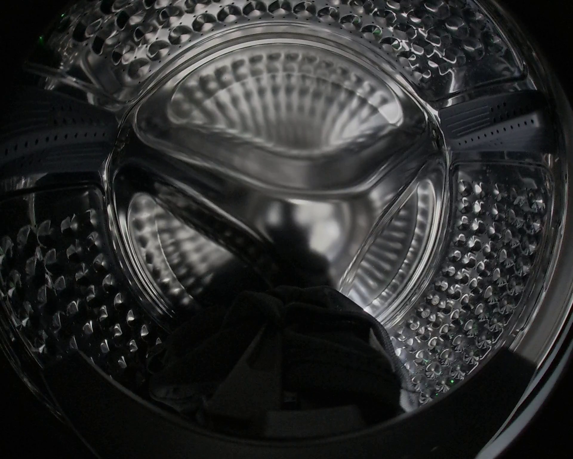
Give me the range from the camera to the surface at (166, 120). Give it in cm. ~11.7 cm
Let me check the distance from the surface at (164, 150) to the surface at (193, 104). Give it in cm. ~5.8 cm
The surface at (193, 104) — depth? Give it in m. ~0.121 m
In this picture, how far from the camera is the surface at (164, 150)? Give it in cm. ~12.3 cm
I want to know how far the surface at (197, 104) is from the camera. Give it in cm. ~12.2 cm
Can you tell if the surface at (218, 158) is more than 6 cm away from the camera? Yes
